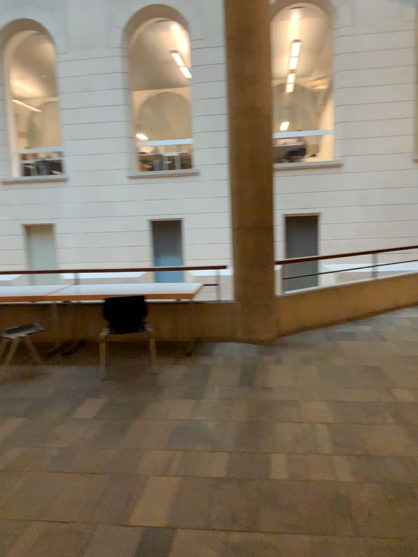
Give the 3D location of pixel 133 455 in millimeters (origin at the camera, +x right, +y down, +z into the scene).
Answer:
(-504, 1163, 3021)

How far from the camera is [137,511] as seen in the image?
2449 mm

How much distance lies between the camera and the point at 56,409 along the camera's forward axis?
150 inches

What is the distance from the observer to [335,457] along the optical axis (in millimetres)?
2887

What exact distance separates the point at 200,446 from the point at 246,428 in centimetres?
40

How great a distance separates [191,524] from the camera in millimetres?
2332

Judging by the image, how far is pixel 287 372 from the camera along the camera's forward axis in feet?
14.6

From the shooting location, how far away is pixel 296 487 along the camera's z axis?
2.59m

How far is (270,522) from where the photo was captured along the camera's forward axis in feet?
7.58

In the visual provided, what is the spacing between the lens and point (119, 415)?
364 cm

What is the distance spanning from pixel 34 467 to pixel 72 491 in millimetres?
416

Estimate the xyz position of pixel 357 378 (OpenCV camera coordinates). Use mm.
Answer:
(1327, 918, 4168)

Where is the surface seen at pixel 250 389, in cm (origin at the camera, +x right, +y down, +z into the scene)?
(36, 99, 407)

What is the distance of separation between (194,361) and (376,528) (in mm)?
2896

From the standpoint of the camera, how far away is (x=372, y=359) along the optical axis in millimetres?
4656
